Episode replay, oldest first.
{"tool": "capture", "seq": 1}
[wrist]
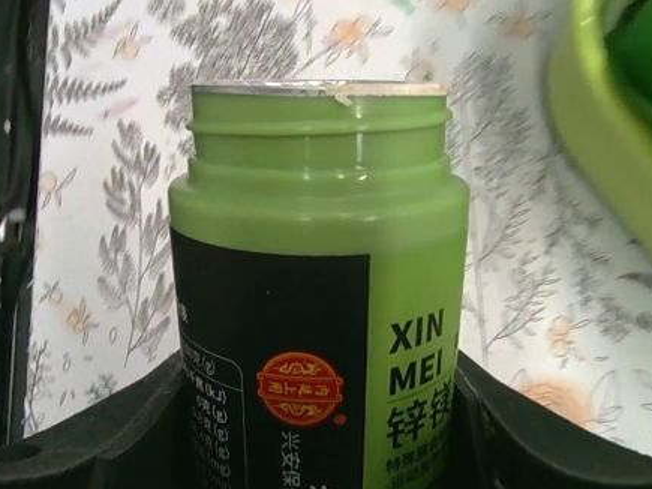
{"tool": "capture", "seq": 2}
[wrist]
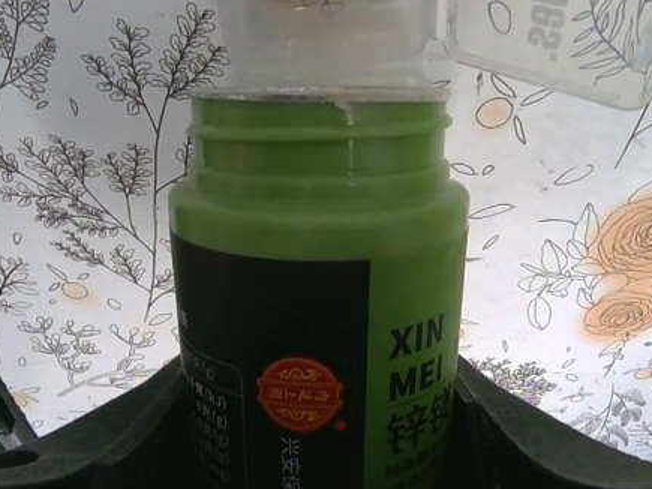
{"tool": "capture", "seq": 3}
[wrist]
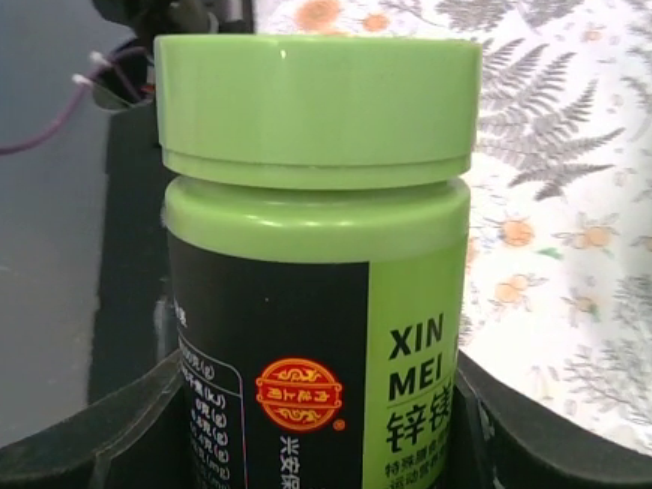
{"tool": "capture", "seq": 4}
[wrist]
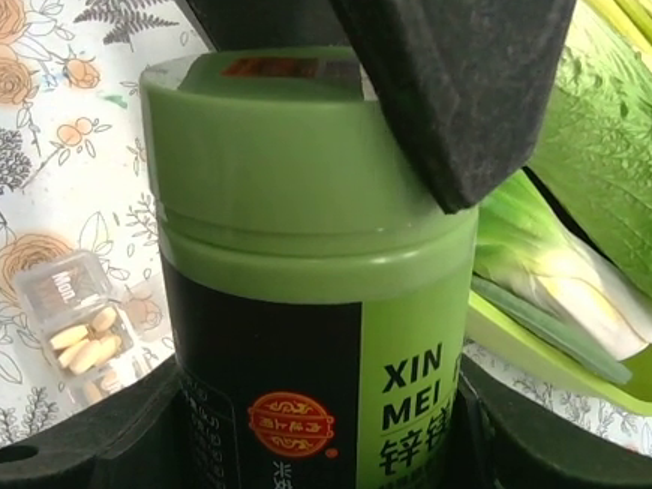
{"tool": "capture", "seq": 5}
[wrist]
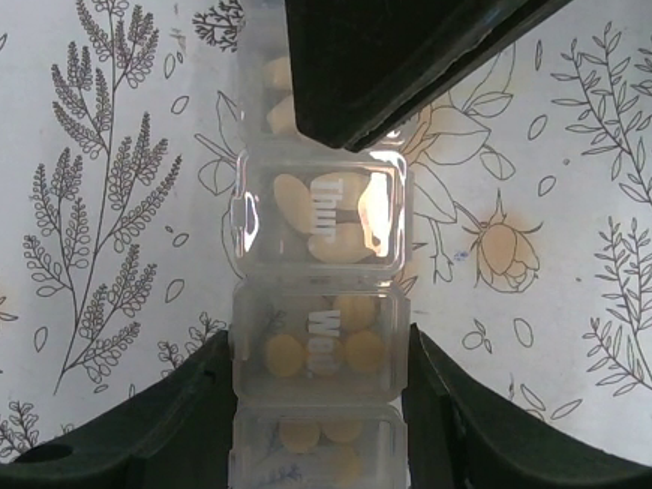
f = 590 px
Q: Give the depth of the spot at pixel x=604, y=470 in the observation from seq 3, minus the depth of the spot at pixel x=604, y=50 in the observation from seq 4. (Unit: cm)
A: -22.6
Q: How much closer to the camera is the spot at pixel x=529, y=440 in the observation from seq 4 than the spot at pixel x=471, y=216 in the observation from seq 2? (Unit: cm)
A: 9.8
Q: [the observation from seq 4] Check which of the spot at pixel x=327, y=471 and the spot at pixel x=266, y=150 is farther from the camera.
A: spot at pixel x=327, y=471
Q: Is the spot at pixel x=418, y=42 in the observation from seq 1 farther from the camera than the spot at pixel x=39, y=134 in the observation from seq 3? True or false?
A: False
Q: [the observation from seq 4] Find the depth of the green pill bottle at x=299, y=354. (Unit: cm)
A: 7.8
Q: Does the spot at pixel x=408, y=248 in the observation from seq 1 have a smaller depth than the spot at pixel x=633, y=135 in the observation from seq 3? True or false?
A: True
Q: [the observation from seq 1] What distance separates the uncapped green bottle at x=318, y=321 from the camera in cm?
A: 8.2
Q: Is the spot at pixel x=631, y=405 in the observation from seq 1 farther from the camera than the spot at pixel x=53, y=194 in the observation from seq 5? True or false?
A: True
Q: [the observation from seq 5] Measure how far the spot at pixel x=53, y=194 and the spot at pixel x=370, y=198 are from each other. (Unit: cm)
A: 8.2
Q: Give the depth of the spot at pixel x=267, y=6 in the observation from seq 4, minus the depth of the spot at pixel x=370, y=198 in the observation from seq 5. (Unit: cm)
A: -2.7
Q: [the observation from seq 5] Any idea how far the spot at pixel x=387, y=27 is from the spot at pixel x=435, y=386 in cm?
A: 6.1
